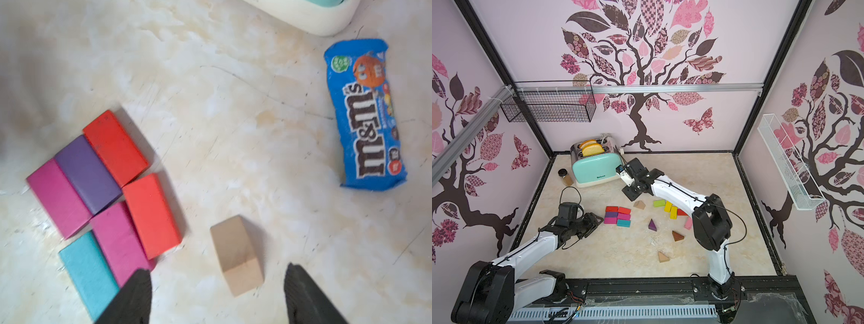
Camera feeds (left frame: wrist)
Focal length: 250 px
How far is the tan wedge at (238, 255) beyond where the jaws currently end, along the gripper axis (cm)?

8.0 centimeters in the pointing direction.

Is the tan wedge at (238, 255) left or right of the robot hand?

Right!

